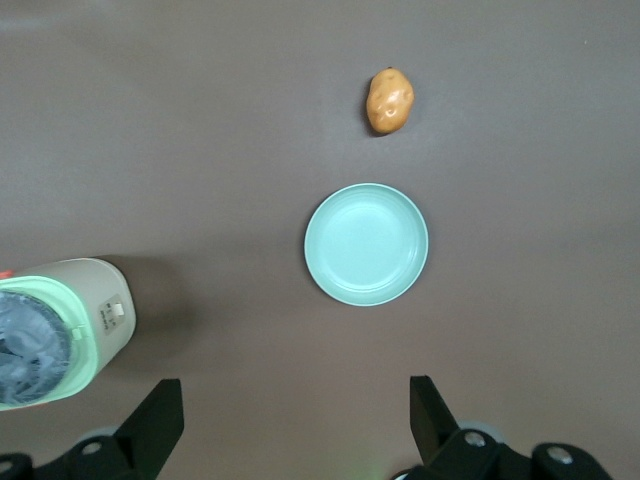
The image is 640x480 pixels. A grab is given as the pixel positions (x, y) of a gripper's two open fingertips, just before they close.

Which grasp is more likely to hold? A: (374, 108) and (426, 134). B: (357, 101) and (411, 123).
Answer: B

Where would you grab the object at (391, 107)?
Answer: [[360, 94], [414, 111]]

